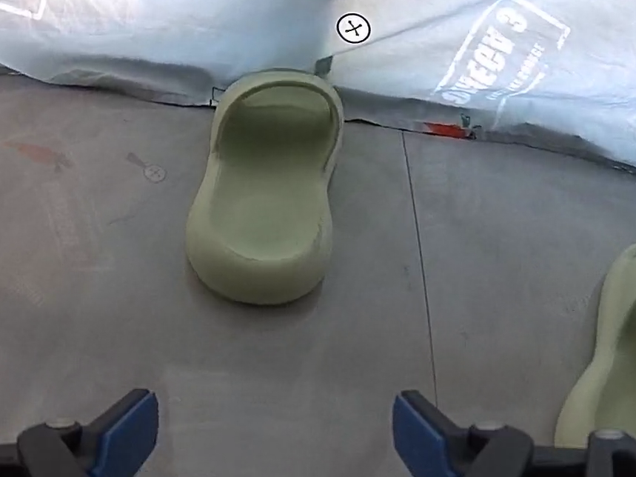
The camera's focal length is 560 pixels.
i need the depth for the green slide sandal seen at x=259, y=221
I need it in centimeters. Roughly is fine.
36 cm
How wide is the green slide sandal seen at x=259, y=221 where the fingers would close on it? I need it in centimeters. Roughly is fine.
9 cm
